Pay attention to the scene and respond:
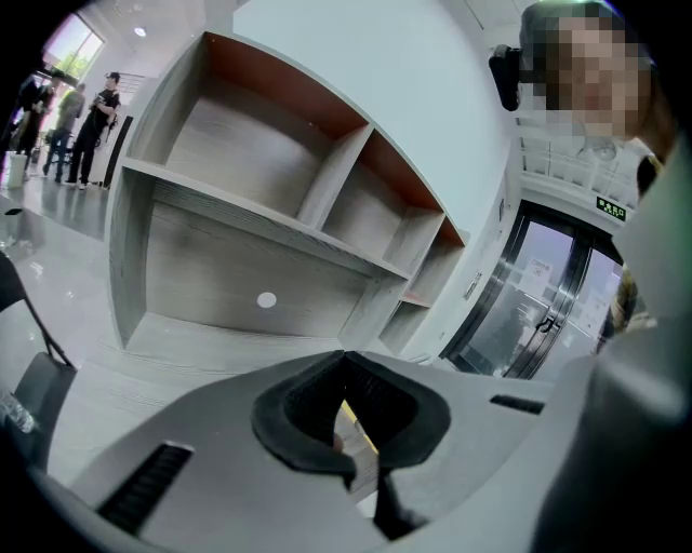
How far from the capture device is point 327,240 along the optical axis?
271 mm

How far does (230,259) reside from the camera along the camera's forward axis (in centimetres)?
32.2

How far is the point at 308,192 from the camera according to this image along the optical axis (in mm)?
332

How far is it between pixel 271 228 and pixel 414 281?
603mm

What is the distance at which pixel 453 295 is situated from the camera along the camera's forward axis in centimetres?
116.1

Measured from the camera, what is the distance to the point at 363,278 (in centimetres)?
53.5

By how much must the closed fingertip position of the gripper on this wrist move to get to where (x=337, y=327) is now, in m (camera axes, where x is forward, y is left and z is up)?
(0.473, 0.034, -0.147)

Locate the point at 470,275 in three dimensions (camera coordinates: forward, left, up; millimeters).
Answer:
(1314, -1186, -24)

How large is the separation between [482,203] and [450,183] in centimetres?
45.0

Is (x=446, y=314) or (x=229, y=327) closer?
(x=229, y=327)

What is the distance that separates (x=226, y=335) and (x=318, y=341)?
0.288 metres

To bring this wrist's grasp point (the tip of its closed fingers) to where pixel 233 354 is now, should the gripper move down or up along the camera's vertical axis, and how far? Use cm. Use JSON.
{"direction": "down", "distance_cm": 14.0}

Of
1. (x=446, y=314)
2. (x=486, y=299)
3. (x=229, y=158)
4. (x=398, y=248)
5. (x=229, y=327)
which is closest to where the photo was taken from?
(x=229, y=158)

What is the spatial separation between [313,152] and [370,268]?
357 mm

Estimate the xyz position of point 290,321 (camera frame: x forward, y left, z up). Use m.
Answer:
(0.472, 0.166, -0.146)

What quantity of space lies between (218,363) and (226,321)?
0.124 metres

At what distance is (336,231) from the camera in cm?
41.8

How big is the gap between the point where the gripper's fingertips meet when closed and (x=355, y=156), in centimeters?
26.8

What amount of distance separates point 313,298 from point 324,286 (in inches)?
2.00

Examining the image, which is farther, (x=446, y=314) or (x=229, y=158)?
(x=446, y=314)

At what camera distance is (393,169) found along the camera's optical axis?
32.8 cm

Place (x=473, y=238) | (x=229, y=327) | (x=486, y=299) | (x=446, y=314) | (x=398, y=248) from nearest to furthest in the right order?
(x=229, y=327), (x=398, y=248), (x=473, y=238), (x=446, y=314), (x=486, y=299)

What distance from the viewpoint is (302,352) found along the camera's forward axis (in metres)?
0.447

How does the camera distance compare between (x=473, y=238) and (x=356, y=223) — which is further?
(x=473, y=238)

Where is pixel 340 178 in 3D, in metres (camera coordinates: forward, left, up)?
(0.235, 0.008, 0.149)

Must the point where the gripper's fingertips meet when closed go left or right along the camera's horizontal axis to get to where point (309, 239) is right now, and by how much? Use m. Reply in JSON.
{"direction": "left", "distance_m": 0.091}

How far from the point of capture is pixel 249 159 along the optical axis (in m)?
0.254
